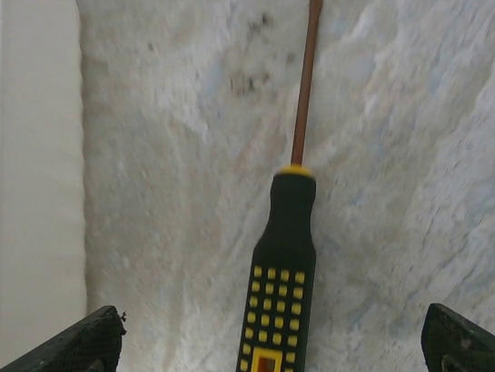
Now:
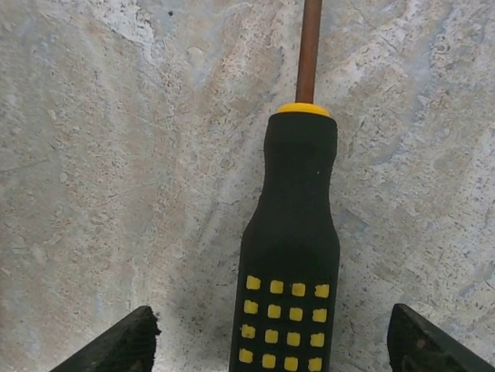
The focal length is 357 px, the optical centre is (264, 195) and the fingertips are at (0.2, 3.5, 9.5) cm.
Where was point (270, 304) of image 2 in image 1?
[267, 284]
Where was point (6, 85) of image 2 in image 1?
[119, 157]
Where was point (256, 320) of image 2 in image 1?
[258, 295]
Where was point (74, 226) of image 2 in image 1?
[150, 244]
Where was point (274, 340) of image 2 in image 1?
[269, 308]
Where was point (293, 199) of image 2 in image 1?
[285, 223]
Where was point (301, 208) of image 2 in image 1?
[289, 228]
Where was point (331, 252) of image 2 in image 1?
[307, 253]
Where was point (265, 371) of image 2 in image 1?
[262, 327]
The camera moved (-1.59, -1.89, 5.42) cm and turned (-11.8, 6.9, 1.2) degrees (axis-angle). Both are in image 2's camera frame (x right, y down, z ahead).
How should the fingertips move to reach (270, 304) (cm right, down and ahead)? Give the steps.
In image 1: (267, 284)
Lens distortion: small
Without the rotation = (267, 284) rotated by (11.8, -6.9, -1.2) degrees = (225, 209)
Disparity in y = 209 − 304 = -95 px
Pixels from centre = 209 − 195 = 14 px
Depth = (focal length × move down − pixels from centre × move ahead) / disparity = (357 × (-1.89) − 14 × 5.42) / (-95) = (-674.73 − 75.88) / (-95) = -750.61 / (-95) = 7.9 cm
Right of the camera = (x − centre x) × depth / focal length = (270 − 264) × 7.9 / 357 = 0.1 cm
Down from the camera = (y − centre y) × depth / focal length = (304 − 195) × 7.9 / 357 = 2.4 cm
Offset = (right, down, depth) − fingertips = (0.1, 2.4, 7.9) − (0.2, 3.5, 9.5) = (-0.1, -1.1, -1.6) cm
Between the fingers? maybe
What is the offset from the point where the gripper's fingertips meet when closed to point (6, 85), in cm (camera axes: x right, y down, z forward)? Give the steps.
In image 1: (119, 157)
Lens distortion: small
Without the rotation = (119, 157) rotated by (11.8, -6.9, -1.2) degrees = (56, 79)
Disparity in x = 56 − 6 = 50 px
Pixels from centre = 56 − 264 = -208 px
Depth = (focal length × move right − pixels from centre × move ahead) / disparity = (357 × (-1.59) − (-208) × 5.42) / 50 = (-567.63 − (-1127.36)) / 50 = 559.73 / 50 = 11.2 cm
Right of the camera = (x − centre x) × depth / focal length = (6 − 264) × 11.2 / 357 = -8.1 cm
Down from the camera = (y − centre y) × depth / focal length = (85 − 195) × 11.2 / 357 = -3.5 cm
Offset = (right, down, depth) − fingertips = (-8.1, -3.5, 11.2) − (0.2, 3.5, 9.5) = (-8.3, -7.0, 1.7) cm
Between the fingers? no
